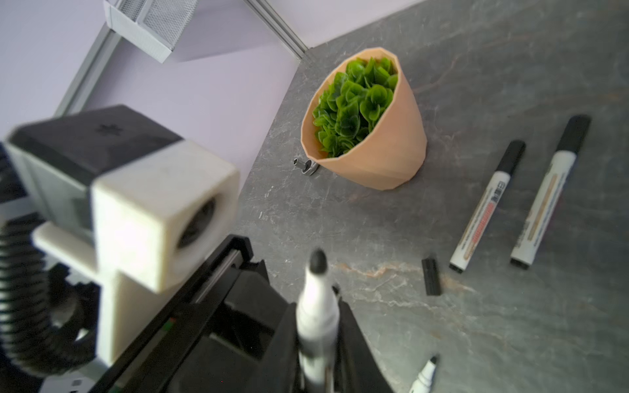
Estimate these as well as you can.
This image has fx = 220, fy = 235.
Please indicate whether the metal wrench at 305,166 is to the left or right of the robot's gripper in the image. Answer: Left.
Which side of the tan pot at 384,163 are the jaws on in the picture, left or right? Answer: Left.
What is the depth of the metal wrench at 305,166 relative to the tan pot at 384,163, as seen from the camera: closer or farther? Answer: Farther.
